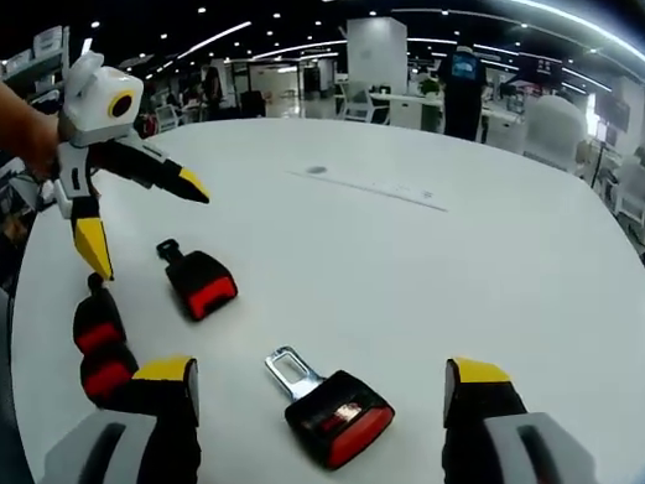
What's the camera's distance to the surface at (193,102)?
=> about 13.9 feet
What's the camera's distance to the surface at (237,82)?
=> about 16.9 feet
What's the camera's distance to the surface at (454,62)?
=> about 6.1 feet
